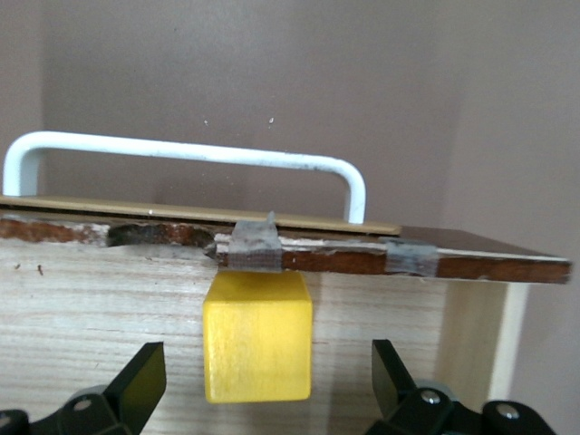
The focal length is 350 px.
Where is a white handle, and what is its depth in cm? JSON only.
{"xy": [27, 149], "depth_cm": 15.4}
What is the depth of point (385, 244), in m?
0.14
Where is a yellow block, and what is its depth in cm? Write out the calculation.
Location: (256, 313)
Edges: (204, 337), (311, 337)
Apparent size = 311 - 204 = 107 px
True size ≈ 4.6 cm
Depth = focal length · true size / apparent size = 350 · 4.6 / 107 = 15.0 cm
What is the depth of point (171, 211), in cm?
15.1
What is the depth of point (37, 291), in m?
0.19
